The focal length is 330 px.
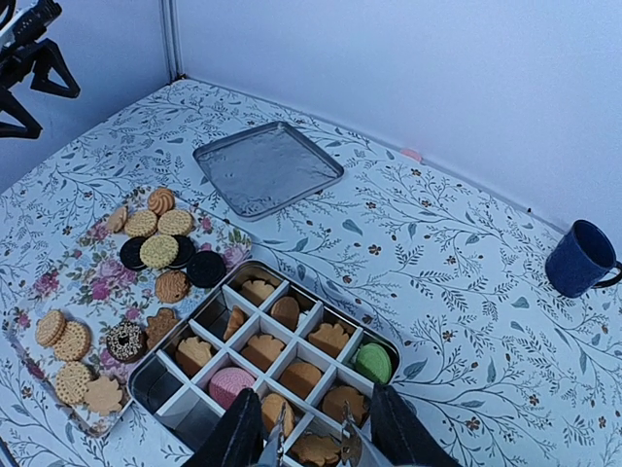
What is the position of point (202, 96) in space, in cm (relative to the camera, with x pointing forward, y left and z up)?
(66.2, 24.1, 29.7)

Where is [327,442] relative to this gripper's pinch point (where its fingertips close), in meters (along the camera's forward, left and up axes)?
(0.134, -0.010, -0.114)

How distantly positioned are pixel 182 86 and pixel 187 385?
690 millimetres

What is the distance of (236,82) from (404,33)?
1.323 feet

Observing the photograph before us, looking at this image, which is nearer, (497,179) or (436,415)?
(436,415)

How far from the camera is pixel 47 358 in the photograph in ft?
0.886

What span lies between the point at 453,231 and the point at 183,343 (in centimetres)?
38.2

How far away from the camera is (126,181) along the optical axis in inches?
18.42

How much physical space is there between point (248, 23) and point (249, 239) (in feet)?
1.562

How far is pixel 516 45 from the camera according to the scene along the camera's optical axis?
0.371 m

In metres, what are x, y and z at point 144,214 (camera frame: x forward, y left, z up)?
(0.406, 0.225, 0.023)

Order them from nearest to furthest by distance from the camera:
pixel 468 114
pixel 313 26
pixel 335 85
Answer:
pixel 468 114, pixel 313 26, pixel 335 85

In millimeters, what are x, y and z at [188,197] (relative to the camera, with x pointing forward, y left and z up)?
(454, 179, 49)

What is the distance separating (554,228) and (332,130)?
452 millimetres

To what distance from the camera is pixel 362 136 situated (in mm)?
592

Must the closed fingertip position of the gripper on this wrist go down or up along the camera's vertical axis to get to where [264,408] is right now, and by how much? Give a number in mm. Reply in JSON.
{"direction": "down", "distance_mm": 92}

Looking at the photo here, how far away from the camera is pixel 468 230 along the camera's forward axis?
45.7 centimetres

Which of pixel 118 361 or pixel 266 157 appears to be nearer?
pixel 118 361

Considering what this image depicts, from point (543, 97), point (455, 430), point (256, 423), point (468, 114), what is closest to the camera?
point (256, 423)

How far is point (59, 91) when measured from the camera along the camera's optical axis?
30.4 centimetres

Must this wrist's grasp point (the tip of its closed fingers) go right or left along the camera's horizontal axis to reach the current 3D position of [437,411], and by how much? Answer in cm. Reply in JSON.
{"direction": "right", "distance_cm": 12.6}

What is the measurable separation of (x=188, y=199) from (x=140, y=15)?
522 millimetres

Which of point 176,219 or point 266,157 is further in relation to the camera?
point 266,157

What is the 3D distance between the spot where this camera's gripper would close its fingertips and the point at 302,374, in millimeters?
190

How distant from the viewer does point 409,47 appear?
466 mm

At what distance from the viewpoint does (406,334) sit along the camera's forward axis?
343mm

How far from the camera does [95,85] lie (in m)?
0.582
